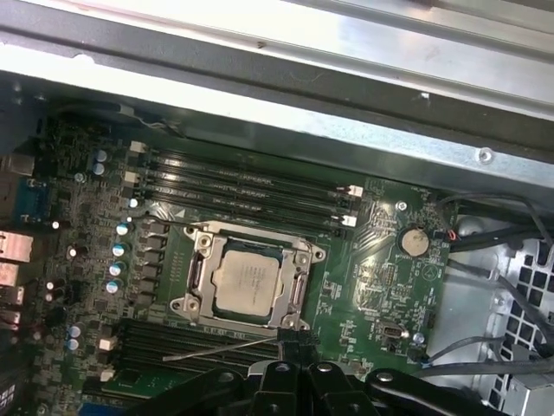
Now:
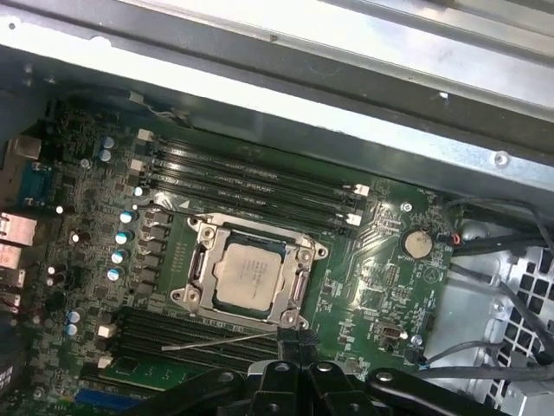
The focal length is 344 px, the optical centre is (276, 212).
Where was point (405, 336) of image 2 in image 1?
[407, 335]
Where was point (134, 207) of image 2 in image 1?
[129, 219]
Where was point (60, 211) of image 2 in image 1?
[56, 226]
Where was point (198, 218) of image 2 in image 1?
[194, 227]
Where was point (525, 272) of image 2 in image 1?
[523, 265]
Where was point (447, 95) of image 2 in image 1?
[428, 95]
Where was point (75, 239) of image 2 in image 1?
[73, 254]
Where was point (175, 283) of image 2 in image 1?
[174, 293]
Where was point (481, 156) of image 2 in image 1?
[466, 153]
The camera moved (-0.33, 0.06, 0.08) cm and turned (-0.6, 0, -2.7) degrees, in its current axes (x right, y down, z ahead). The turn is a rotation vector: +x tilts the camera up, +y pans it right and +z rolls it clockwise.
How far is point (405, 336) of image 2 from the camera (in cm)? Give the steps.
Same point in image 1: (407, 335)
Lens distortion: small
With the camera's turn undone = (407, 335) rotated by (0.6, 0, 2.7) degrees = (401, 337)
Disparity in x = 401 - 405 = -4 px, too small to triangulate
Depth by eye: about 24.8 cm
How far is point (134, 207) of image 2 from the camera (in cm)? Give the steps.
Same point in image 1: (129, 219)
Lens distortion: small
With the camera's turn undone = (129, 219) rotated by (0.6, 0, 2.7) degrees = (129, 208)
Disparity in x = 129 - 134 = -5 px, too small to triangulate
Depth by eye: about 24.4 cm
